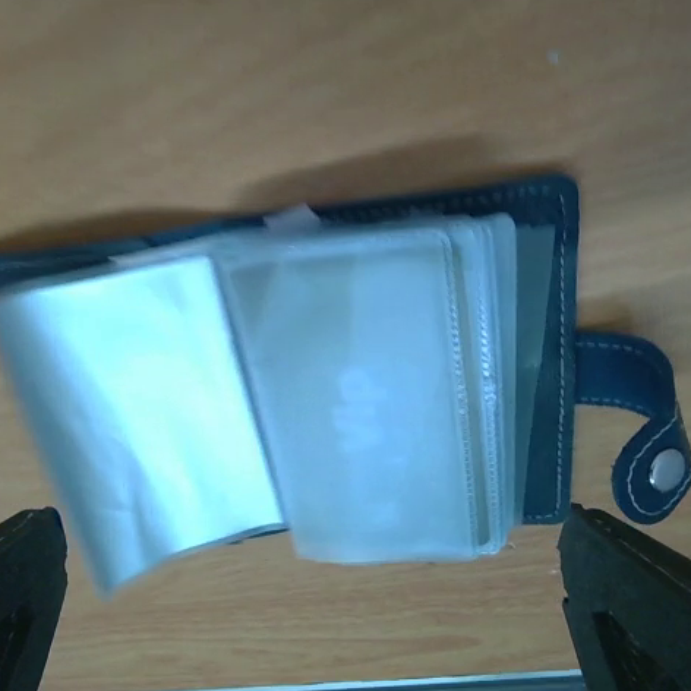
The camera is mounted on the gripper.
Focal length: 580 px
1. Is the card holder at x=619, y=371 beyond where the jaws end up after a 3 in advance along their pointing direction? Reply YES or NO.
NO.
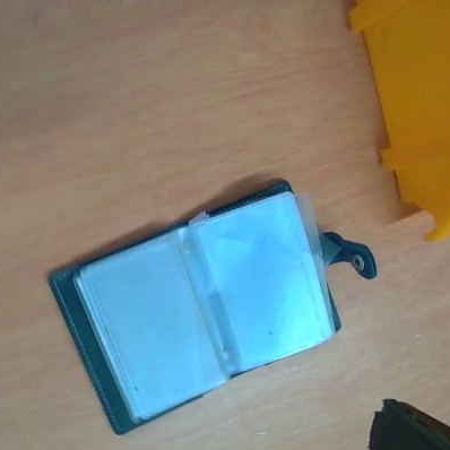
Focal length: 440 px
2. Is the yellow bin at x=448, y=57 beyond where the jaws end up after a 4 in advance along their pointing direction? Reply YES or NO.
YES.
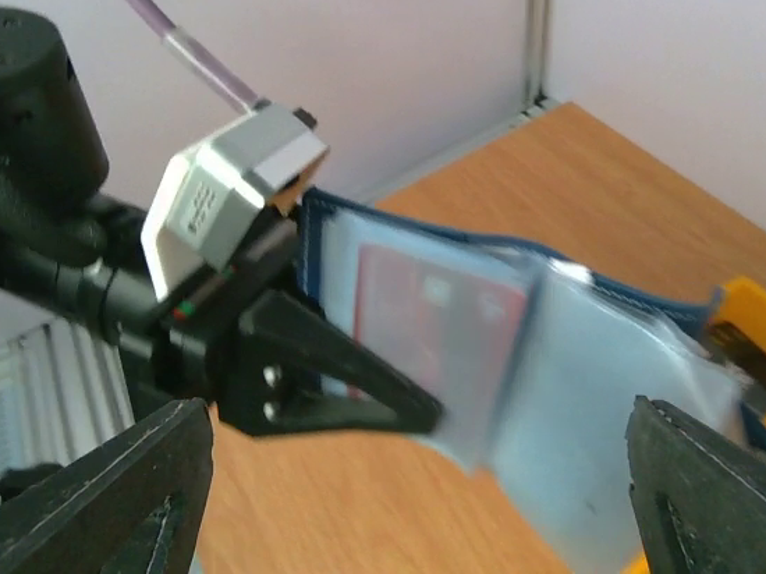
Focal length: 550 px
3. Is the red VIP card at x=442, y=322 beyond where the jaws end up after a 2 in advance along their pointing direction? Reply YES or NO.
YES.
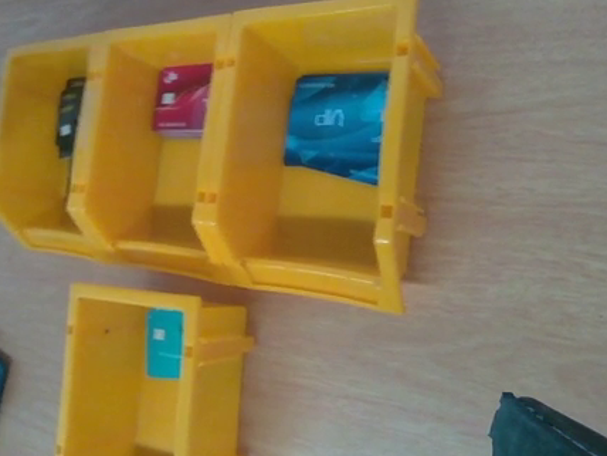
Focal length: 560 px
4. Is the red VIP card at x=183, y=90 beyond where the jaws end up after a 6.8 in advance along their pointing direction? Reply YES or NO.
YES.
